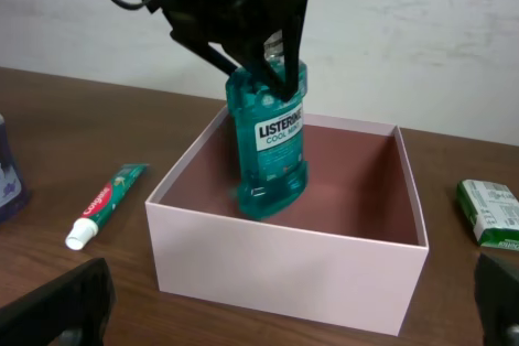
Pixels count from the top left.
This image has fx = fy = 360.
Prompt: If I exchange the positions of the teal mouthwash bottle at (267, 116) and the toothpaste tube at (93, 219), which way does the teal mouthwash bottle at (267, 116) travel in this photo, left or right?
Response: Left

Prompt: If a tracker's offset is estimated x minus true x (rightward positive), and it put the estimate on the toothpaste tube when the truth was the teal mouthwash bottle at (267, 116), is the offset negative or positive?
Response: Negative

